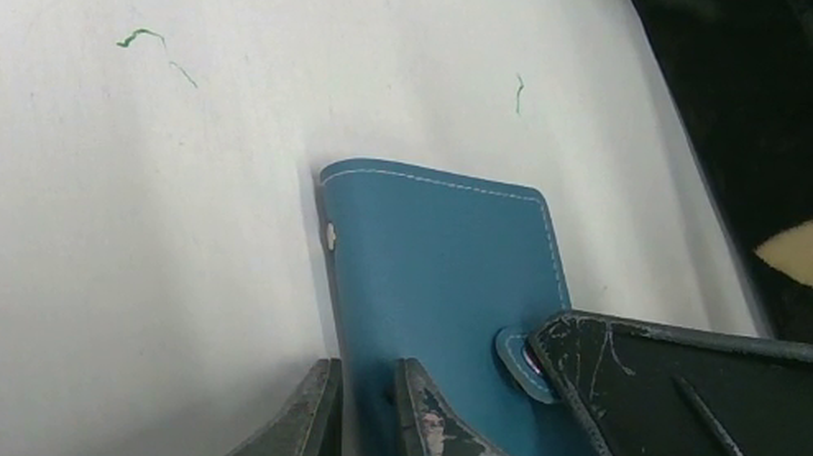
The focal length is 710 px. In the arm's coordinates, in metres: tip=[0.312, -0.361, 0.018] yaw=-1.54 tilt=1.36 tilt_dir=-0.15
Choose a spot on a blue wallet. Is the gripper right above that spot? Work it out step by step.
Blue wallet: pixel (440, 238)
Where the gripper would land: (358, 377)
Offset right in the image ≈ 0.020 m
Offset up in the image ≈ 0.036 m
Image right, in the arm's axes = (cos(yaw), sin(yaw)) = (cos(-1.54), sin(-1.54)) = (0.031, -1.000)
Image up, in the arm's axes = (-sin(yaw), cos(yaw)) = (1.000, 0.031)
Move = offset right × image right + offset up × image up = 0.020 × (0.031, -1.000) + 0.036 × (1.000, 0.031) = (0.037, -0.019) m
New position = tip + move = (0.312, -0.361) + (0.037, -0.019) = (0.349, -0.380) m
Distance to move = √(0.037² + (-0.019)²) = 0.042 m
Lined up (within 0.02 m)? 0.042 ≥ 0.02, so no
